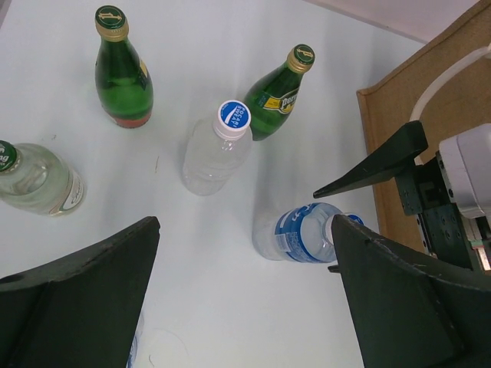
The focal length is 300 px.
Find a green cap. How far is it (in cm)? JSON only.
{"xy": [6, 156], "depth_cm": 23.6}
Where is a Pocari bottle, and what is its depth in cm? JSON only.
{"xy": [307, 234], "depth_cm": 29.3}
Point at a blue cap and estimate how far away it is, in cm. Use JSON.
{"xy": [234, 116], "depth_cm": 25.5}
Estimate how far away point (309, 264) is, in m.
0.463
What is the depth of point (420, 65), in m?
0.440
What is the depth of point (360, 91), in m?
0.562
